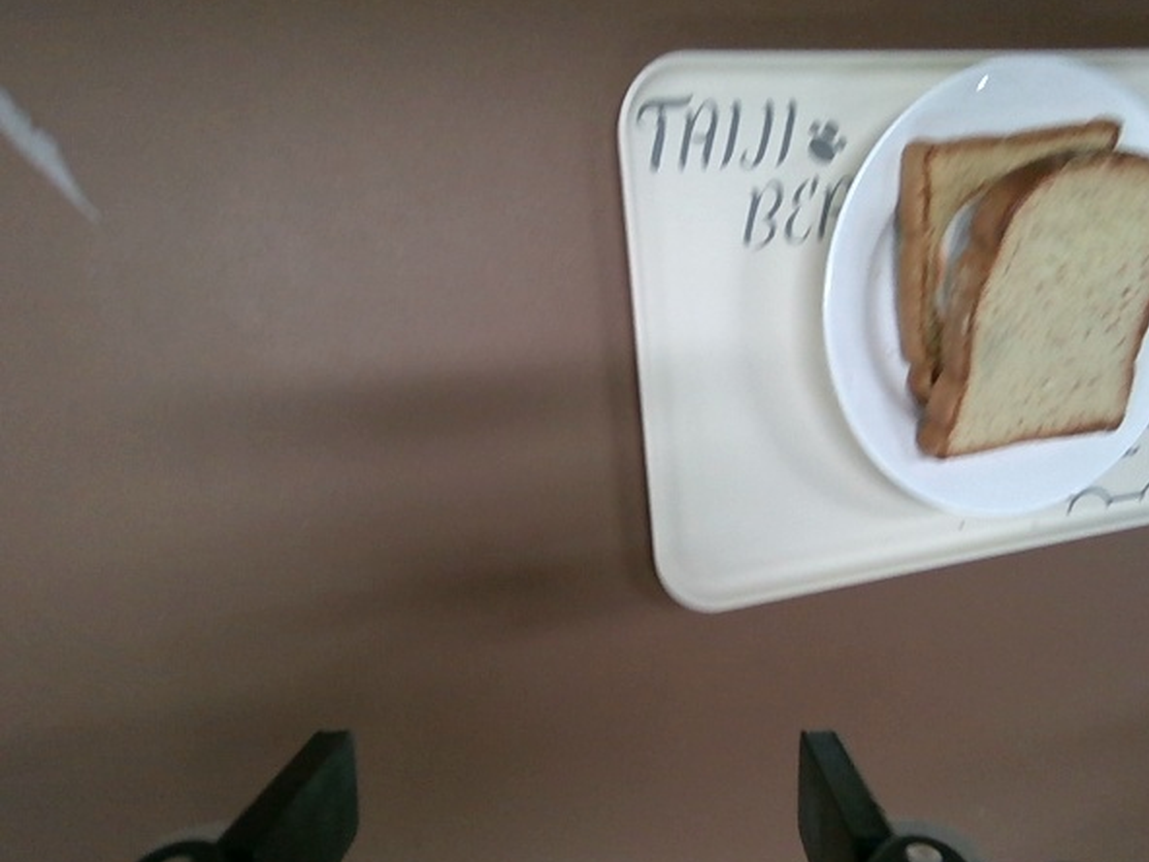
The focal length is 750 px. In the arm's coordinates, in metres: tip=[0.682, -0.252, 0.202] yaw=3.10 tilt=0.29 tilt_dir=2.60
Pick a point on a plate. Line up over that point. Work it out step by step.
Plate: at (1006, 94)
Spot straight below the gripper: (497, 504)
Gap right in the picture ≈ 0.259 m
Gap up in the picture ≈ 0.188 m
Picture right, in the arm's axes = (cos(yaw), sin(yaw)) = (cos(3.10), sin(3.10)) = (-0.999, 0.042)
Picture up, in the arm's axes = (-sin(yaw), cos(yaw)) = (-0.042, -0.999)
Move = gap right × picture right + gap up × picture up = 0.259 × (-0.999, 0.042) + 0.188 × (-0.042, -0.999) = (-0.267, -0.177) m
Goal = tip + move = (0.682, -0.252) + (-0.267, -0.177) = (0.415, -0.429) m
Distance to move = √((-0.267)² + (-0.177)²) = 0.320 m
Lined up already (within 0.02 m)? 0.320 ≥ 0.02, so no
